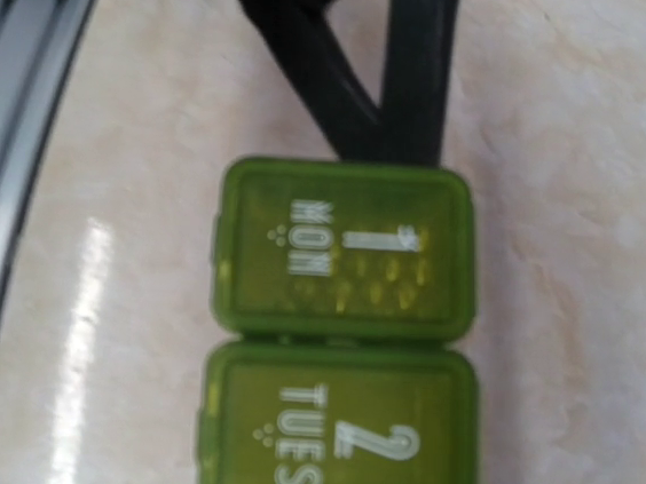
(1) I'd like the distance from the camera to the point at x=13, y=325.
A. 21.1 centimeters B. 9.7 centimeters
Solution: A
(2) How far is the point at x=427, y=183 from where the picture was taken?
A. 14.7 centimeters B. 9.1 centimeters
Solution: B
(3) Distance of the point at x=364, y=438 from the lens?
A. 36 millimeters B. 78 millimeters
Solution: B
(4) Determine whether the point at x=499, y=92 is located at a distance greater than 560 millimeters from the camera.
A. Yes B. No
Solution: B
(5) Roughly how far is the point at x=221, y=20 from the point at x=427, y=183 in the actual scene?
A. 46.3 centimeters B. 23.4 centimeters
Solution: B
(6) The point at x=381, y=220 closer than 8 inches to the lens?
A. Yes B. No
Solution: A
